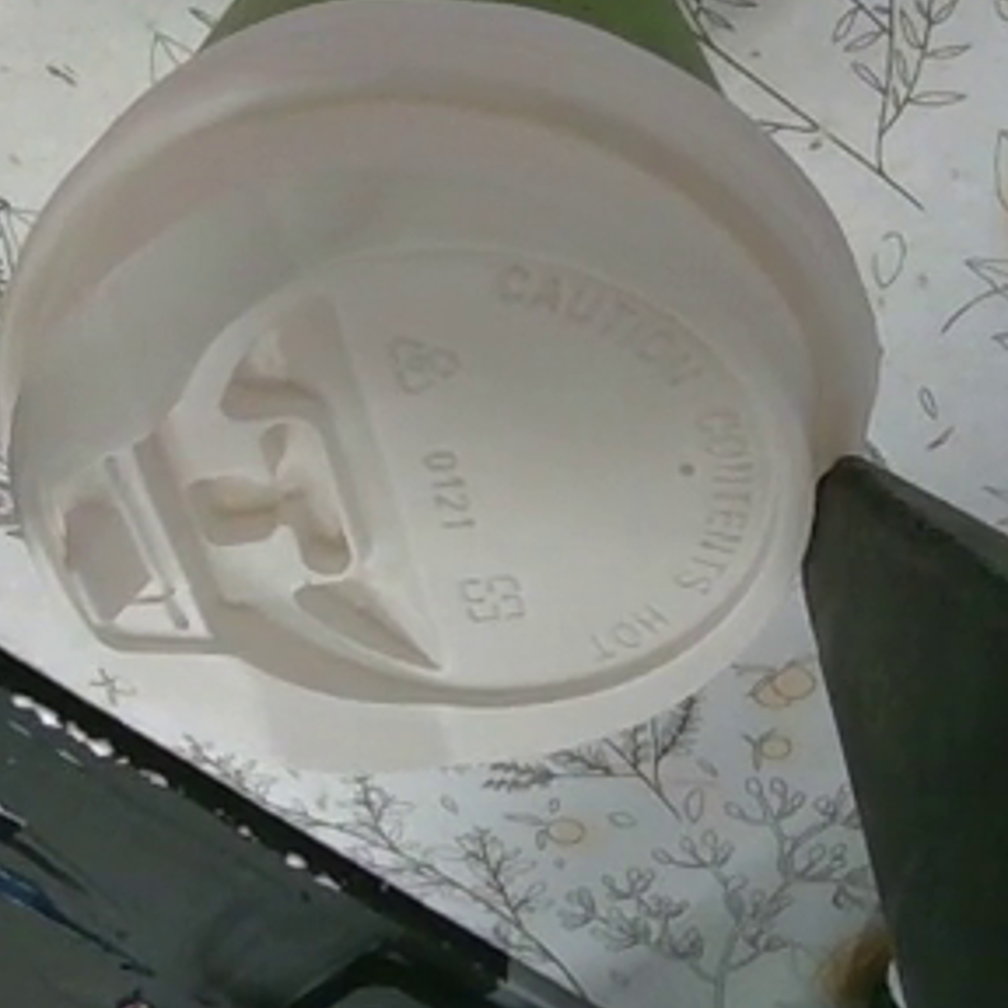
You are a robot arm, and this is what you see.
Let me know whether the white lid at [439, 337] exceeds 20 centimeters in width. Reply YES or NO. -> NO
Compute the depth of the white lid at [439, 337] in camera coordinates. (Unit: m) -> The depth is 0.136 meters.
